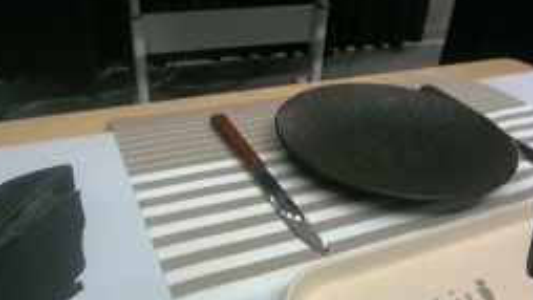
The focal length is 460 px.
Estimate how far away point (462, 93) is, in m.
0.549
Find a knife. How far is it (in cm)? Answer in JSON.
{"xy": [288, 210], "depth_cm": 33.4}
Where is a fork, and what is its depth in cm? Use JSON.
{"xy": [531, 152], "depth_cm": 42.9}
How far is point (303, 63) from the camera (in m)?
2.373
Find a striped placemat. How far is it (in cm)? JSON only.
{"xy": [229, 250], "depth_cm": 29.9}
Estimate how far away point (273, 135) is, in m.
0.434
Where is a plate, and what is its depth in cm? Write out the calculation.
Position in the image: (387, 139)
Endpoints: (275, 121), (517, 161)
Span in pixels = sqrt((517 - 275)^2 + (161 - 121)^2) = 245 px
Real span ≈ 20.4 cm
Distance from the camera = focal length * real span / span in pixels = 460 * 20.4 / 245 = 38.3 cm
